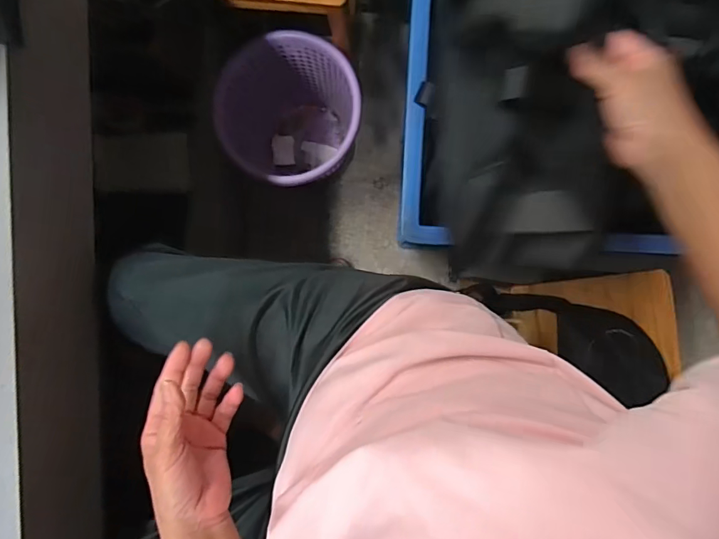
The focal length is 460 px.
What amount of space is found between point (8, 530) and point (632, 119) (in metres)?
0.638

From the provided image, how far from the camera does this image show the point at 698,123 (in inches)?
14.15

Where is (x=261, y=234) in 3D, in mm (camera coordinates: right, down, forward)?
(-233, -83, 1075)

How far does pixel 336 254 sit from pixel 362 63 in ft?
1.502

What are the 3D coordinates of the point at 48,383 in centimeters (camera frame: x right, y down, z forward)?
(-30.5, 11.1, 44.1)

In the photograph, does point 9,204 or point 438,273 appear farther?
point 438,273

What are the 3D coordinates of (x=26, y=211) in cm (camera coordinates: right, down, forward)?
(-30.7, -5.3, 41.4)

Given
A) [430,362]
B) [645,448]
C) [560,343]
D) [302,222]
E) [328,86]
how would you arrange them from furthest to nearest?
[302,222]
[328,86]
[560,343]
[430,362]
[645,448]

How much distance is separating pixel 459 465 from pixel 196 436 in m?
0.294

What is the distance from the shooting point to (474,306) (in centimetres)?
45.2

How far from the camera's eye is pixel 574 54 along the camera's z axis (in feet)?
1.373

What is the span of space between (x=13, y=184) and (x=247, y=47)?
574mm

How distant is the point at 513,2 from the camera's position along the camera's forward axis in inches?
15.83

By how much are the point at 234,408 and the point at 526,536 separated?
0.323 metres

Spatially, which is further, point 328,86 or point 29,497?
point 328,86

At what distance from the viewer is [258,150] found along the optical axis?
1.019 meters

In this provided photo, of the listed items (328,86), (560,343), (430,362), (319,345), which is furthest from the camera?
(328,86)

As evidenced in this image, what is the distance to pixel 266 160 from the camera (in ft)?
3.467

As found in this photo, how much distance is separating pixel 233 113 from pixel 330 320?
595mm

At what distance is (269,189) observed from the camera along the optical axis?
3.489ft

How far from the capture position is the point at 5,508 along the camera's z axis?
394 mm

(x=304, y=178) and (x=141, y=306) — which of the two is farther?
(x=304, y=178)

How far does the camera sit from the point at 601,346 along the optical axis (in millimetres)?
640
